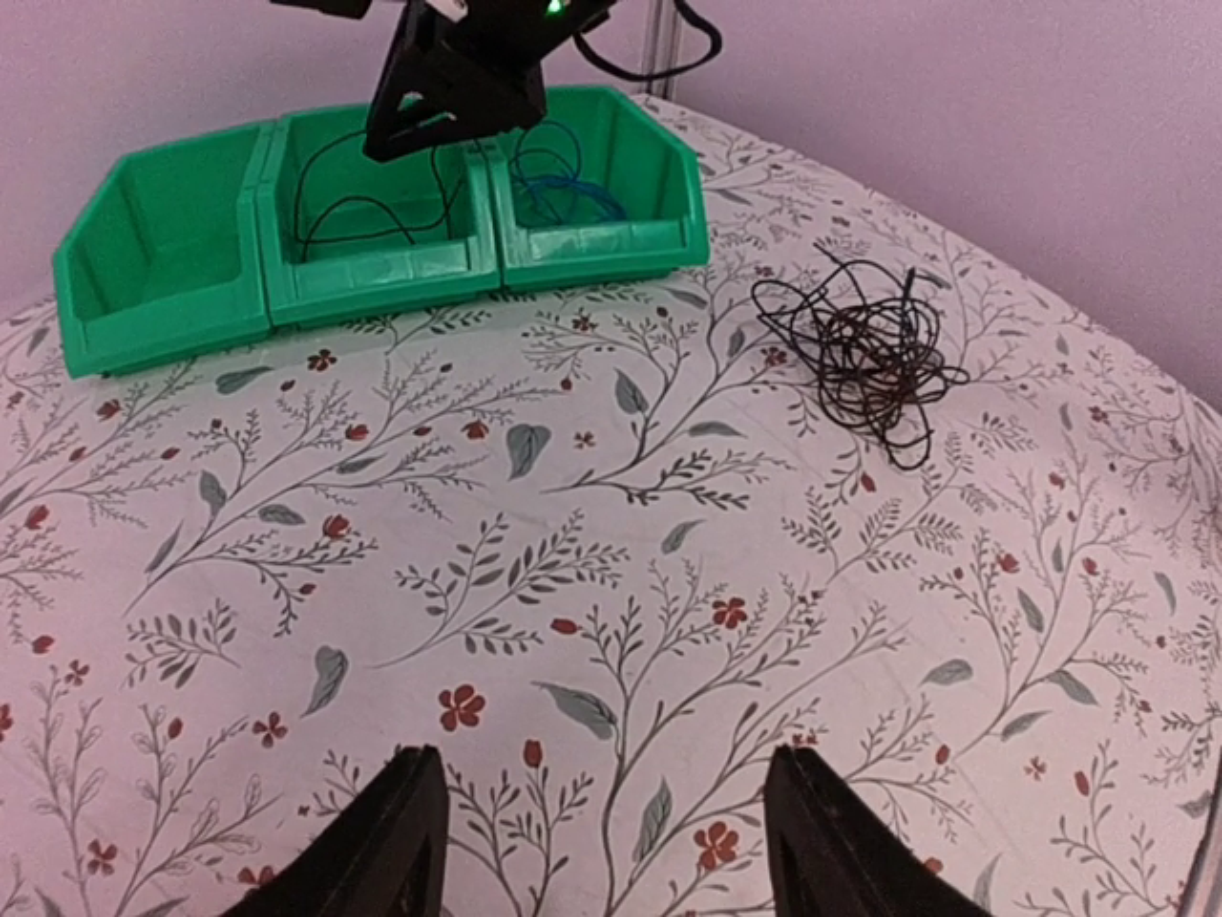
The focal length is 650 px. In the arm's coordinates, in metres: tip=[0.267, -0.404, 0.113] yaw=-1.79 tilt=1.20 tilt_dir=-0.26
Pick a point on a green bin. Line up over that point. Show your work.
Green bin: at (159, 285)
Going straight down, the gripper lands at: (571, 861)
Error right in the image ≈ -0.287 m
Error up in the image ≈ 0.296 m
Image right, in the arm's axes = (cos(yaw), sin(yaw)) = (cos(-1.79), sin(-1.79)) = (-0.217, -0.976)
Image up, in the arm's axes = (-sin(yaw), cos(yaw)) = (0.976, -0.217)
Move = error right × image right + error up × image up = -0.287 × (-0.217, -0.976) + 0.296 × (0.976, -0.217) = (0.351, 0.216) m
New position = tip + move = (0.267, -0.404) + (0.351, 0.216) = (0.618, -0.188) m
Distance to move = √(0.351² + 0.216²) = 0.412 m
Lined up to begin with (within 0.02 m)? 0.412 ≥ 0.02, so no
